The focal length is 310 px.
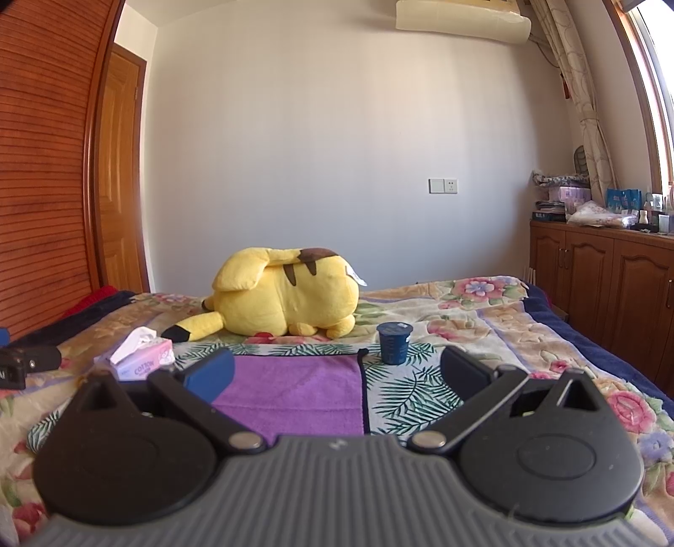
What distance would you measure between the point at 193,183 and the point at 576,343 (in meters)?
2.038

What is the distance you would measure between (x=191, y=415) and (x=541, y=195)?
206.5 cm

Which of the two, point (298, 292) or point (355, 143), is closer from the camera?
point (298, 292)

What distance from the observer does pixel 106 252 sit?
1442 mm

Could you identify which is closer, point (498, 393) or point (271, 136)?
point (498, 393)

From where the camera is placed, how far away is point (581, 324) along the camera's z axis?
3.830 feet

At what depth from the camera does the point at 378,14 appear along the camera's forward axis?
4.789ft

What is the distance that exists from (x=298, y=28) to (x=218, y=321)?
1861 millimetres

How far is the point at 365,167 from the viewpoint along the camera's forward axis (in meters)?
1.684

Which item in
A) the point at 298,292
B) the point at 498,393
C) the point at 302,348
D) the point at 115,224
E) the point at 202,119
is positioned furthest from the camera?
the point at 202,119

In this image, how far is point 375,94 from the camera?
5.213 feet

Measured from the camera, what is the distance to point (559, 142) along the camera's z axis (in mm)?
1530

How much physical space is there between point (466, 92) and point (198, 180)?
68.66 inches

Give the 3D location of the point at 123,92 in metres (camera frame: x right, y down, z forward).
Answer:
(-1.418, -1.209, 1.410)

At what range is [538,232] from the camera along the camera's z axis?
5.158ft

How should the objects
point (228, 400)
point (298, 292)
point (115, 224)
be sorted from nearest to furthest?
point (228, 400)
point (298, 292)
point (115, 224)

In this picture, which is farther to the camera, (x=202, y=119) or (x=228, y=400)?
(x=202, y=119)

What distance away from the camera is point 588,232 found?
1.095 m

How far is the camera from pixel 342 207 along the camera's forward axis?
5.709ft

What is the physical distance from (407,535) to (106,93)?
7.280 feet

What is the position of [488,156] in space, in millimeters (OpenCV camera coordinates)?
(891, -718, 1611)

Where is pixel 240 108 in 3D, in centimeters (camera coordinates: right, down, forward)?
(-60.4, -102.9, 164.7)

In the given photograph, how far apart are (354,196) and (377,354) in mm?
1262
